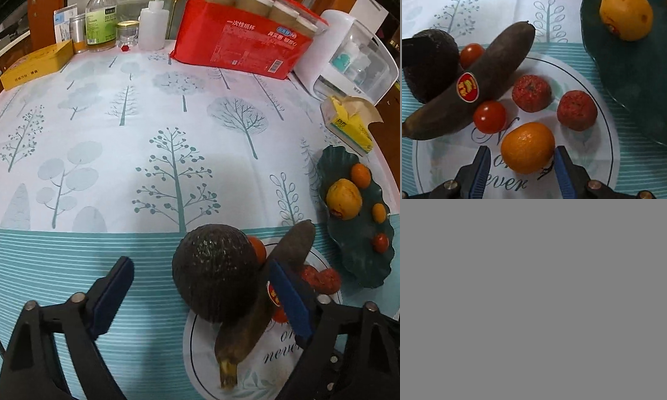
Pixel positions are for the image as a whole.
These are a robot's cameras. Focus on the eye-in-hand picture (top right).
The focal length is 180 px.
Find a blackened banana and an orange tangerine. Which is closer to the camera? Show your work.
Blackened banana: pixel (468, 83), depth ≈ 13.8 cm
Orange tangerine: pixel (528, 147), depth ≈ 11.3 cm
Compare the depths: 11.3 < 13.8
Closer to the camera: orange tangerine
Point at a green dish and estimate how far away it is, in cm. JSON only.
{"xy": [653, 92], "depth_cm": 13.3}
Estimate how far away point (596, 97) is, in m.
0.148
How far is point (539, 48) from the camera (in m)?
0.173
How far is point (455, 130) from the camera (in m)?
0.158
